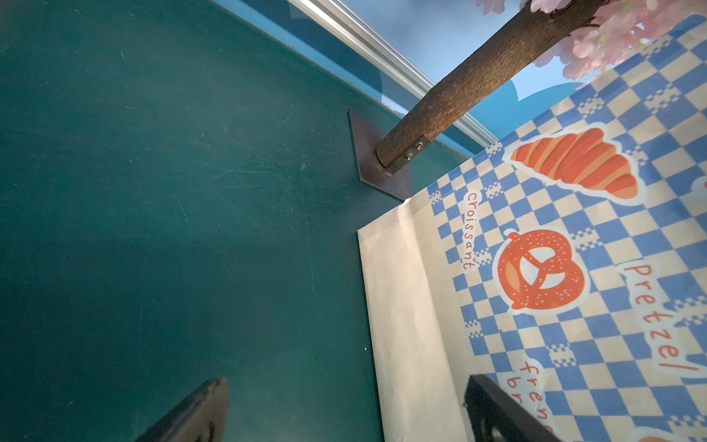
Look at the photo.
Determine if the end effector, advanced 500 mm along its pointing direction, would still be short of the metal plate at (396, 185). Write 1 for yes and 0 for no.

0

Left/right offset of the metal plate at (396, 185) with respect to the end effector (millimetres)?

78 mm right

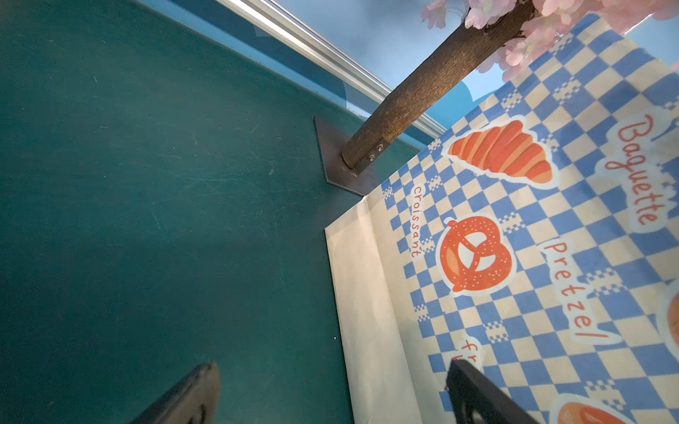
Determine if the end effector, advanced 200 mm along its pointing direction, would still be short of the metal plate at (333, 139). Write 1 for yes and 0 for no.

1

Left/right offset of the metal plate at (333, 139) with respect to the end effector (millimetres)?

1 mm left

